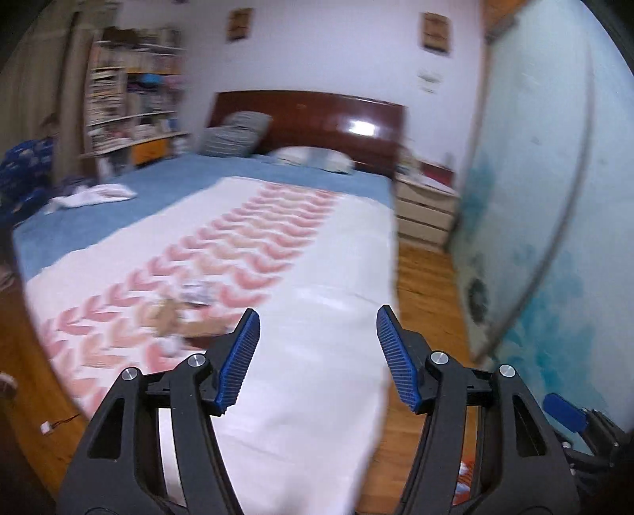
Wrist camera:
### The bookshelf near x=130, y=115 is how far from the camera, in metres? Return JSON.
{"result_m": 1.55}

### Taking depth into account, what's the distance between the bed near x=317, y=254 and the bookshelf near x=130, y=115, in metres? Return JSON.
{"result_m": 2.42}

### Please determine whether the bed near x=317, y=254 is closer to the camera than the point at x=182, y=78. Return JSON.
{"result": true}

### Distance of the point at x=187, y=354 from the lens, in metres? Return JSON.
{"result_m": 0.31}

### Range to the point at x=335, y=59, in metres? Return JSON.
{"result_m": 1.60}

### What distance separates the point at x=161, y=313 from the camera, in metres? Return JSON.
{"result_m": 0.37}

